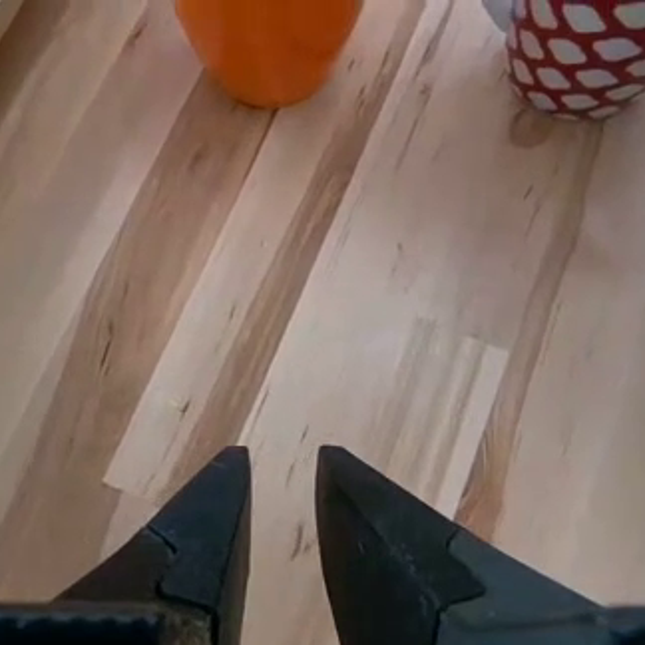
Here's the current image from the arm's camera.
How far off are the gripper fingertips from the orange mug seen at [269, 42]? I estimate 212 mm.
